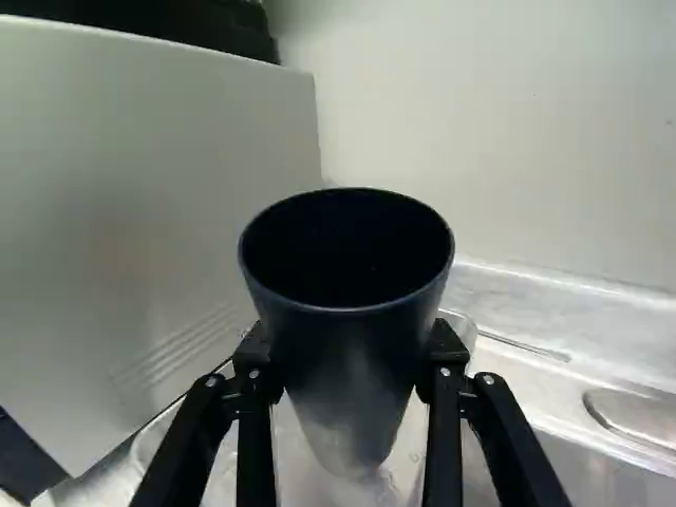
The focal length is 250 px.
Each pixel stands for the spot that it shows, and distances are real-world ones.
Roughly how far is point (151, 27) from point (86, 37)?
0.234 feet

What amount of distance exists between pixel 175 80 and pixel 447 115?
0.938ft

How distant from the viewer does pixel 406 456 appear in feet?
0.697

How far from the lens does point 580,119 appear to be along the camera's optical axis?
25.1 centimetres

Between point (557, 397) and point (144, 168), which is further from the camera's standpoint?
point (557, 397)

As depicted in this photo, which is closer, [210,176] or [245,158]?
[210,176]

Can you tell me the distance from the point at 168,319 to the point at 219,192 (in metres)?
0.121

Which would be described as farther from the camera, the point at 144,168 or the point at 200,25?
the point at 200,25

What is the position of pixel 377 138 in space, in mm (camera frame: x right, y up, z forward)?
(44, 184, 365)

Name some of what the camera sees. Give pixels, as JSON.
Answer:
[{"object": "dark blue cup", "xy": [349, 349]}, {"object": "clear tray", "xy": [149, 449]}]

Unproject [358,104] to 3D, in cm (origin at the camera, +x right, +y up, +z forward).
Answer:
(1.6, 23.2, 35.9)

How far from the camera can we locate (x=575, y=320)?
300 mm

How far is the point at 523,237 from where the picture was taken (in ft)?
1.051

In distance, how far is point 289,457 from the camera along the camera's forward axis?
0.222 meters

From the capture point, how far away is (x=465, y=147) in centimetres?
31.4

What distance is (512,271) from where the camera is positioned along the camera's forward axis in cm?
32.3

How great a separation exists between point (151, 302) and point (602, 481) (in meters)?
0.431

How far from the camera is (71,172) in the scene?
0.487 feet
